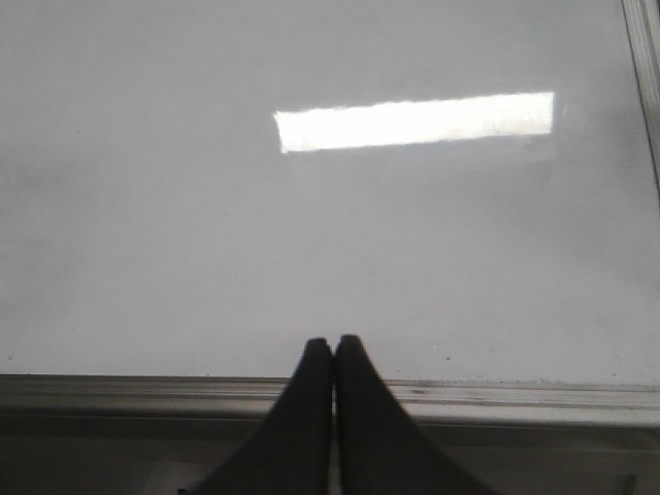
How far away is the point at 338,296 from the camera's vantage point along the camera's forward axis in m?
0.278

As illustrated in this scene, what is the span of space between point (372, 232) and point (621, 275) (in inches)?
5.19

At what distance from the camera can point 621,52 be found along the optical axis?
300 mm

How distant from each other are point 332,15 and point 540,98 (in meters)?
0.139

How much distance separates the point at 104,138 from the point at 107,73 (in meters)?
0.046

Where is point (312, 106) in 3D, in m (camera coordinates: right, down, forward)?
(-0.013, -0.080, 0.311)

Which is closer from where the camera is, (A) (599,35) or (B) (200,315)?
(B) (200,315)

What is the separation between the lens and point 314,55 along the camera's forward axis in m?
0.320

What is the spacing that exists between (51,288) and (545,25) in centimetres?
33.2

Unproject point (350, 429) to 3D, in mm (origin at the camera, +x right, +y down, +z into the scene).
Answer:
(2, 29, 76)

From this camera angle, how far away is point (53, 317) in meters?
0.289

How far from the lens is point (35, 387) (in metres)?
0.278

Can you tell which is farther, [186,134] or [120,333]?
[186,134]

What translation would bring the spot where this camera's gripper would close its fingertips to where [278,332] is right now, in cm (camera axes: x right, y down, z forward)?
(-3.1, 2.0, 15.8)

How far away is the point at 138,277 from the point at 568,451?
9.75 inches

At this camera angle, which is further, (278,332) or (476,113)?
(476,113)

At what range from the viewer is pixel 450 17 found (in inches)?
12.49

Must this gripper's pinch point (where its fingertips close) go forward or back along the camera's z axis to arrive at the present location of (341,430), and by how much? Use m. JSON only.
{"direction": "back", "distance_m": 0.040}

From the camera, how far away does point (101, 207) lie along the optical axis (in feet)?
1.003

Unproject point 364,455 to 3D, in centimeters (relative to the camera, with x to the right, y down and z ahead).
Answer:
(0.4, 3.0, 6.9)

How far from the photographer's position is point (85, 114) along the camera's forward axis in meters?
0.324

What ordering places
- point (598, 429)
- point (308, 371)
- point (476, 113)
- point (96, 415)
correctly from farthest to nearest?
point (476, 113) > point (96, 415) > point (598, 429) > point (308, 371)

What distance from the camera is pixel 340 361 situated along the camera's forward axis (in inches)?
3.88

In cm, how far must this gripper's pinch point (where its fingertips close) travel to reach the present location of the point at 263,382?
16.3

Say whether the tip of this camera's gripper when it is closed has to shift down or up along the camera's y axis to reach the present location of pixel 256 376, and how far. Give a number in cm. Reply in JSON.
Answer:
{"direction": "down", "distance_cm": 4.3}

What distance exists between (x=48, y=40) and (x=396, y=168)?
250 millimetres

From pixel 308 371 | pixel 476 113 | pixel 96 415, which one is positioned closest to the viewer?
pixel 308 371
